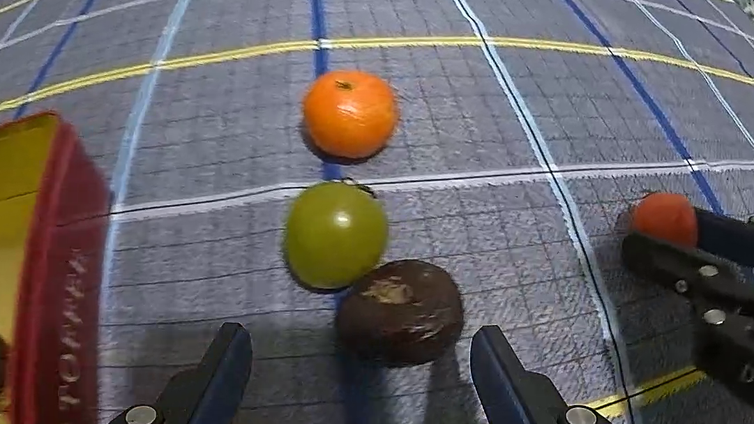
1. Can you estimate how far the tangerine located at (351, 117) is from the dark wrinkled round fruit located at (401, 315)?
approximately 84 millimeters
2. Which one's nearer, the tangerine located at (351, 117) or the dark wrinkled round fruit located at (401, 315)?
the dark wrinkled round fruit
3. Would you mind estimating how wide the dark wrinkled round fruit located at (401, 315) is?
approximately 39 millimeters
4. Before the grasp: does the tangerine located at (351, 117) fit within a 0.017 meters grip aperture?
no
